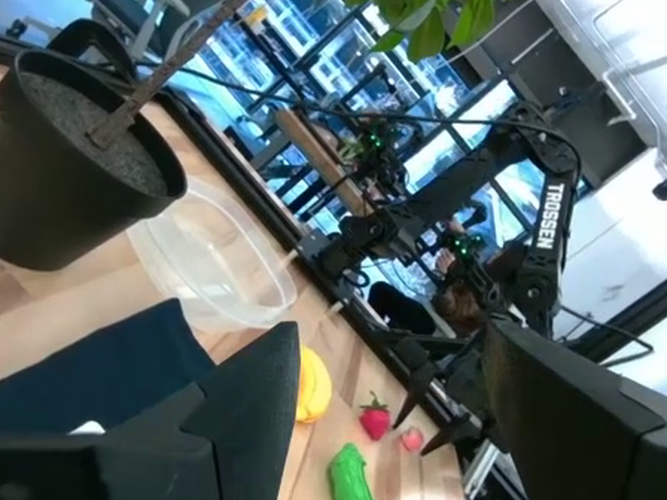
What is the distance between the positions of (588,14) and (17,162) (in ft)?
15.771

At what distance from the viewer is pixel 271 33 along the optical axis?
394.0 cm

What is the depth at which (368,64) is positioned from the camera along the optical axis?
3.863 m

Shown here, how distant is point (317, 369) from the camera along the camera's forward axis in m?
0.486

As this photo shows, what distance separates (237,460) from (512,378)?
5.2 cm

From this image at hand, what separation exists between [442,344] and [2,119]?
0.630 m

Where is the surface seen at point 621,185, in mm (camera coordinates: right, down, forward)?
(2624, -590, 4317)

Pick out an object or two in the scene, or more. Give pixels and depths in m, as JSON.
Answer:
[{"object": "tupperware", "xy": [213, 259], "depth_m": 0.531}]

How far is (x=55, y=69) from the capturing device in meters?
0.322

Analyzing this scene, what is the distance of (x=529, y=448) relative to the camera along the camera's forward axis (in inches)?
3.27

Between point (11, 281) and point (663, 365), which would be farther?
point (663, 365)

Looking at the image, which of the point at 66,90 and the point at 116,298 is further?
the point at 116,298

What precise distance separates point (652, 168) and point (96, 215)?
198.62 inches

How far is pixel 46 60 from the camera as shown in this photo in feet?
1.023

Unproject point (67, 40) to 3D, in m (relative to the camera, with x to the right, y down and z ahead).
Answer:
(-0.344, -0.271, 0.630)

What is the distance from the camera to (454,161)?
2.404ft

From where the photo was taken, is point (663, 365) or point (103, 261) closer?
point (103, 261)

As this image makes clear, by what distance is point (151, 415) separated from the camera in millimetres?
64
